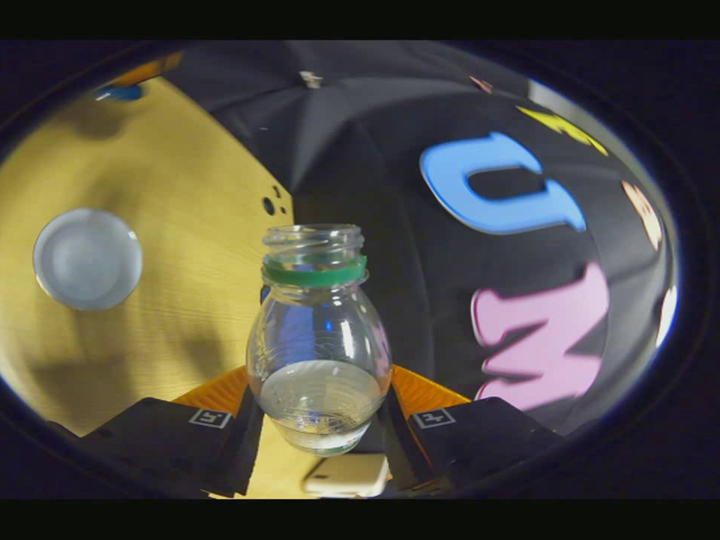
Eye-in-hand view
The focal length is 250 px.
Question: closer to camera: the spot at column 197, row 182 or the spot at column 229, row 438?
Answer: the spot at column 229, row 438

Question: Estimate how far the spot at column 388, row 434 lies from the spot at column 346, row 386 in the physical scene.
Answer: about 0.036m

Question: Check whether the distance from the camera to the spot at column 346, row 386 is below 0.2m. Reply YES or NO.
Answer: YES

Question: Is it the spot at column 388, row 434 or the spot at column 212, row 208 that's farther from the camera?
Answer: the spot at column 212, row 208

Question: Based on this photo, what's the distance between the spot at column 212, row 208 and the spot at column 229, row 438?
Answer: about 0.282m

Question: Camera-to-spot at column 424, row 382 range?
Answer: about 0.113m

